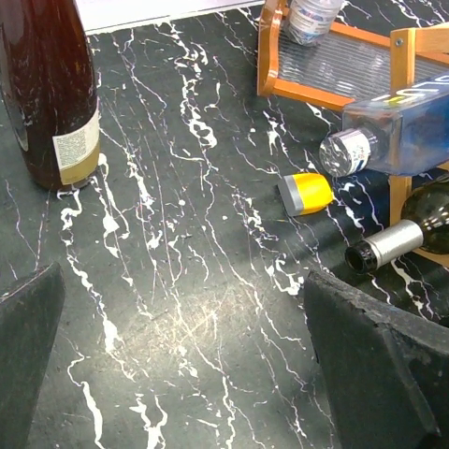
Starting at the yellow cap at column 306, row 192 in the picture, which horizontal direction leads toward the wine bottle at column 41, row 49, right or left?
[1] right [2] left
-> [2] left
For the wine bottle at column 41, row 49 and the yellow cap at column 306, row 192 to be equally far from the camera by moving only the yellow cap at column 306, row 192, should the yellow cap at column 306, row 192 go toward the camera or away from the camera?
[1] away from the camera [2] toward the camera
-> [2] toward the camera
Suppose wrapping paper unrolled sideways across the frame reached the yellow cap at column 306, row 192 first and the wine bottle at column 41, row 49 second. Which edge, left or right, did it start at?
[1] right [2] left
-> [1] right
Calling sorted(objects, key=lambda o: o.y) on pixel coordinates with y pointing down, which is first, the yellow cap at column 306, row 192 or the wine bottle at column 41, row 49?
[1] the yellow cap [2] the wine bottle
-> [2] the wine bottle
